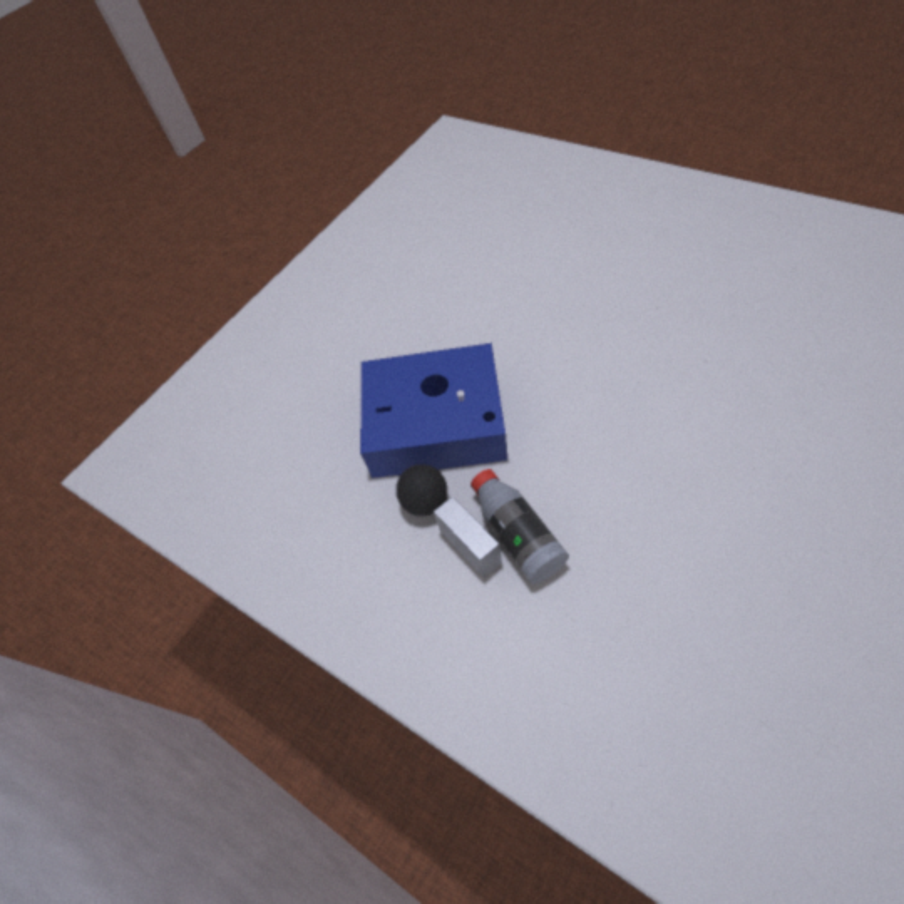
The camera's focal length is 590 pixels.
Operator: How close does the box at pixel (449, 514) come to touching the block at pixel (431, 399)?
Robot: 64 millimetres
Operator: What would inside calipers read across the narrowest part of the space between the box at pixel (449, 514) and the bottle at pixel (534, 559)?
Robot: 8 millimetres
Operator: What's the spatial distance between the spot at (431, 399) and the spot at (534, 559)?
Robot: 221 millimetres
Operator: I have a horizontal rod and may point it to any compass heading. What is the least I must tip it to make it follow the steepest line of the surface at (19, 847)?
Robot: 90°
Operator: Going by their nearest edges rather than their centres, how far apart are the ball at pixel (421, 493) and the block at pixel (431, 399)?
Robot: 12 millimetres
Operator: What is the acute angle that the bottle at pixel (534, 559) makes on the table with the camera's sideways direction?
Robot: 59°
